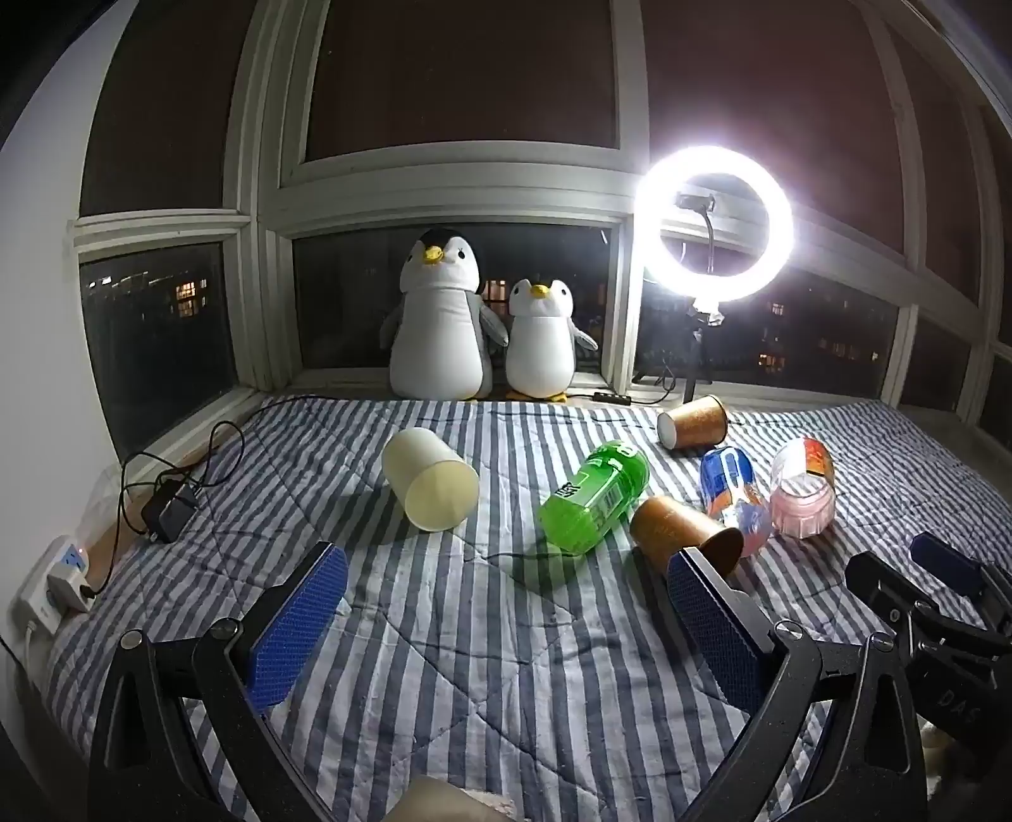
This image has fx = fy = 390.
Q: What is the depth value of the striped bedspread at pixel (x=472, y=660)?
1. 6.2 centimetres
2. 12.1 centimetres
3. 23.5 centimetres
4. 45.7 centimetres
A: 3. 23.5 centimetres
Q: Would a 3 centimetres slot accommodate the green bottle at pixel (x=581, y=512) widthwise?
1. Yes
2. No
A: 2. No
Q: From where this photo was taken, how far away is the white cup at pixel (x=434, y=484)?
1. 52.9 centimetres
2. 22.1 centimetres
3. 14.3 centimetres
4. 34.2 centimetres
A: 4. 34.2 centimetres
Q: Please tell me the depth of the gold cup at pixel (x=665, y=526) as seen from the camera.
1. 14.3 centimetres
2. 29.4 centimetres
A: 2. 29.4 centimetres
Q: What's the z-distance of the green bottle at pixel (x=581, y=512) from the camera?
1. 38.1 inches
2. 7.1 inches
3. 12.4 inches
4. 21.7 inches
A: 3. 12.4 inches
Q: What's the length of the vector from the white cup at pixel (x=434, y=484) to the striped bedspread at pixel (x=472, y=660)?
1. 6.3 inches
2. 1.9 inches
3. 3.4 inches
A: 1. 6.3 inches
